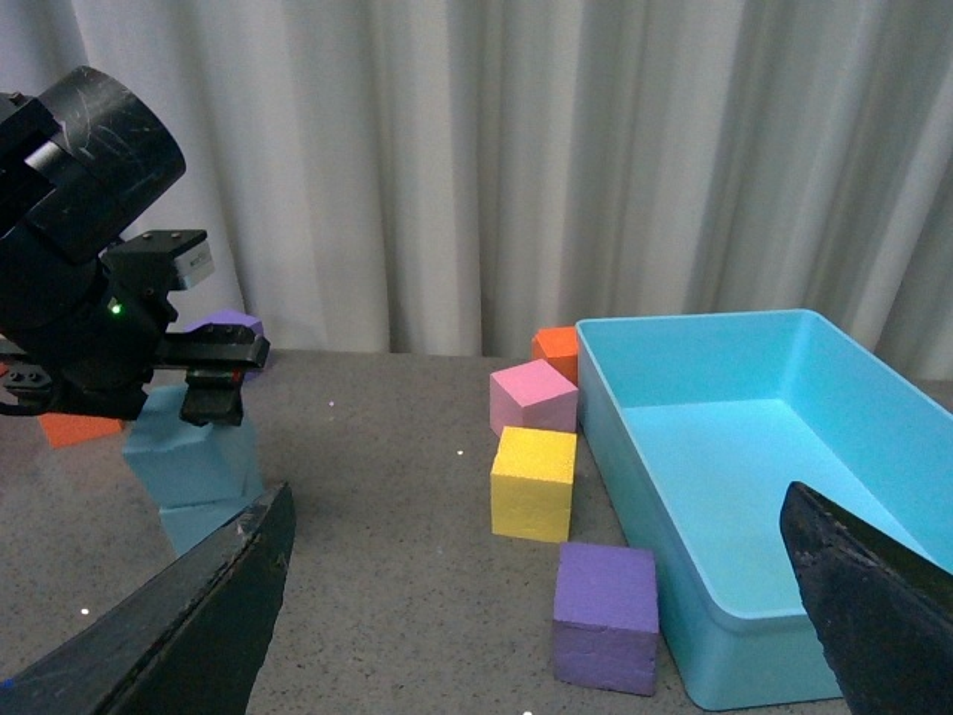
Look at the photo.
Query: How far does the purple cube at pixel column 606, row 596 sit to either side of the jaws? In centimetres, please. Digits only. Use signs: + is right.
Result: +6.5
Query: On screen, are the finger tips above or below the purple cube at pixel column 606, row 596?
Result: above
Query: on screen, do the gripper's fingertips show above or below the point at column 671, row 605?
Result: above
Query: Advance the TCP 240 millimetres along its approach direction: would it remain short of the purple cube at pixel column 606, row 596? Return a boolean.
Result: false
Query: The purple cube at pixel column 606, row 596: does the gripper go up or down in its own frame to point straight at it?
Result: down
